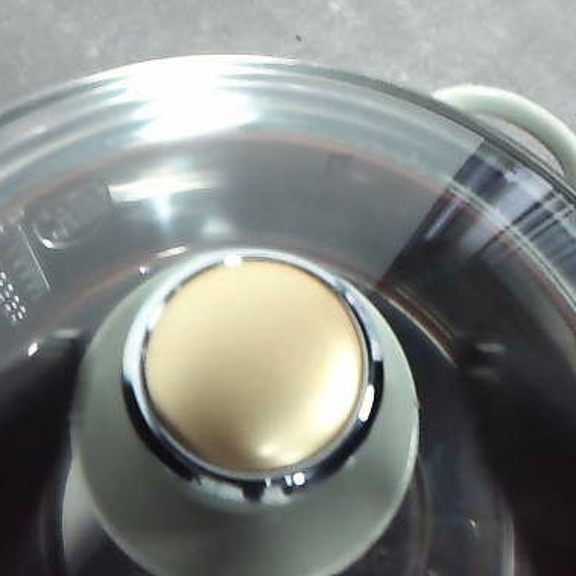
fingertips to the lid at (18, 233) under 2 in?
no
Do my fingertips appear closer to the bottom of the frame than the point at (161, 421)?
no
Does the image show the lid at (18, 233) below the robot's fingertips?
no
